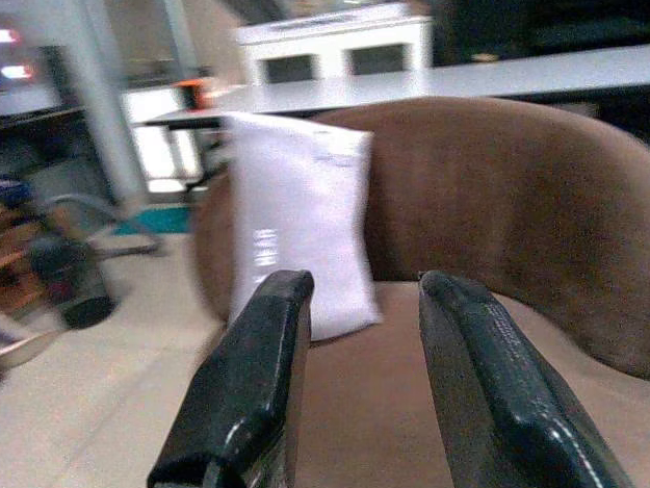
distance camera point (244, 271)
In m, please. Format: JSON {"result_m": 0.722}
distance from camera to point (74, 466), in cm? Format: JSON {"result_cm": 104.7}
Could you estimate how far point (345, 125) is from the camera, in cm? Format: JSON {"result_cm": 91.1}
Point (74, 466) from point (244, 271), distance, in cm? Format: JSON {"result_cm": 77.0}
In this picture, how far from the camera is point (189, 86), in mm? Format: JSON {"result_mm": 1216}
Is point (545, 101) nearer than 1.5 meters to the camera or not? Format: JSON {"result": true}
